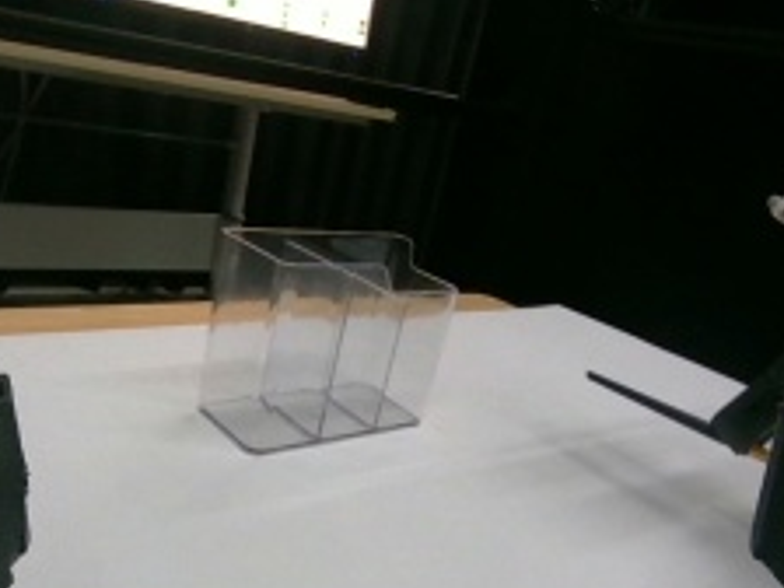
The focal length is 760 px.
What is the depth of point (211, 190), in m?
2.180
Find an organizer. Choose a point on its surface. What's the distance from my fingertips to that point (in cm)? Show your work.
Where the fingertips would meet: pixel (383, 432), depth ~ 11.4 cm
Organizer: pixel (330, 316), depth ~ 38.0 cm
Forward = object depth - fingertip depth = 38.0 - 11.4 = 26.6 cm
Right of the fingertips ~ -0.3 cm
Down from the fingertips ~ -4.0 cm
Straight-line distance = sqrt(forward**2 + right**2 + down**2) = sqrt(26.6**2 + (-0.3)**2 + (-4.0)**2) = 26.9 cm
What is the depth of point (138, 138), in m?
1.992
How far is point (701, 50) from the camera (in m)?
1.227
